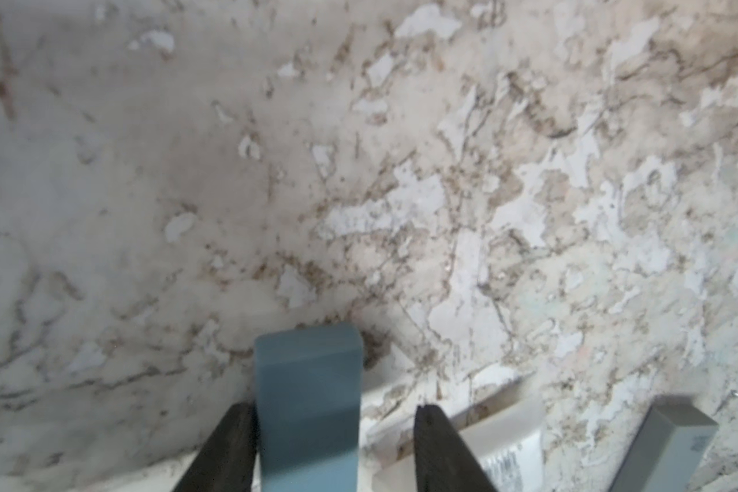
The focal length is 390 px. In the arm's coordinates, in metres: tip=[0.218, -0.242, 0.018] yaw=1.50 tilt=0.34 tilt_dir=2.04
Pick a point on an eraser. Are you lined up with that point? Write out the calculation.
Eraser: pixel (307, 422)
Where the gripper would land: (332, 419)
Offset right in the image ≈ -0.007 m
Offset up in the image ≈ 0.003 m
Image right, in the arm's axes = (cos(yaw), sin(yaw)) = (cos(1.50), sin(1.50)) = (0.071, 0.997)
Image up, in the arm's axes = (-sin(yaw), cos(yaw)) = (-0.997, 0.071)
Move = offset right · image right + offset up · image up = -0.007 · (0.071, 0.997) + 0.003 · (-0.997, 0.071) = (-0.003, -0.007) m
Goal = tip + move = (0.218, -0.242) + (-0.003, -0.007) = (0.215, -0.249) m
Distance to move = √((-0.003)² + (-0.007)²) = 0.008 m
Lined up (within 0.02 m)? 0.008 < 0.02, so yes
